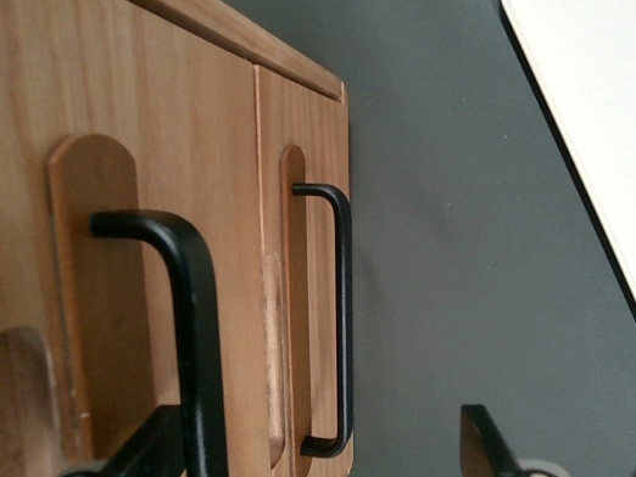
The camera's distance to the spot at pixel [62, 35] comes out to 128mm.
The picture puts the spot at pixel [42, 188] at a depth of 121mm.
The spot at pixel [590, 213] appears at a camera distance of 334mm.
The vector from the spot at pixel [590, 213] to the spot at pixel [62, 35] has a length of 340mm.
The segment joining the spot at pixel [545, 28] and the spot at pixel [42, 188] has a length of 337mm.
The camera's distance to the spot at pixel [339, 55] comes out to 384mm.
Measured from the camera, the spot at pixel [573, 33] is 321mm away.
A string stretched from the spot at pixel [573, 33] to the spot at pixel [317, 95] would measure 186mm.
